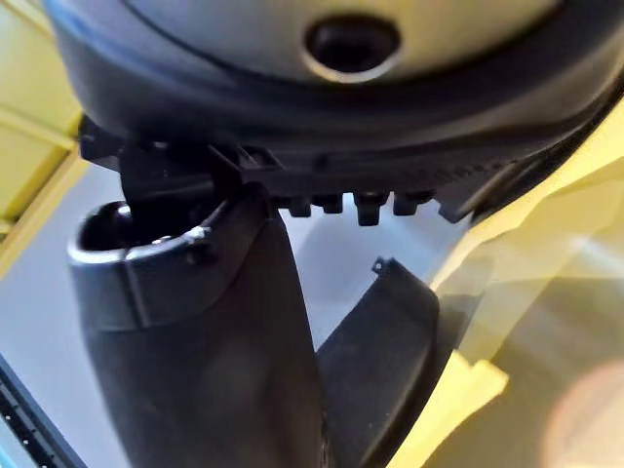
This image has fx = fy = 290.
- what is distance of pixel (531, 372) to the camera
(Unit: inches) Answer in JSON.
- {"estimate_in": 3.2}
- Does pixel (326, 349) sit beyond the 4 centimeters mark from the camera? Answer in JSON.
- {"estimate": true}
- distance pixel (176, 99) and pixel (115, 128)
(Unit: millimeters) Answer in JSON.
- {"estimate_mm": 19}
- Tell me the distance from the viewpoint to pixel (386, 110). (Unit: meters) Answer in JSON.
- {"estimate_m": 0.054}
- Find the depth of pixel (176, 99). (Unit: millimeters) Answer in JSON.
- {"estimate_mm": 55}
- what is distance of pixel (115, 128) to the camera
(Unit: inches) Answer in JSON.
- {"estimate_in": 2.5}
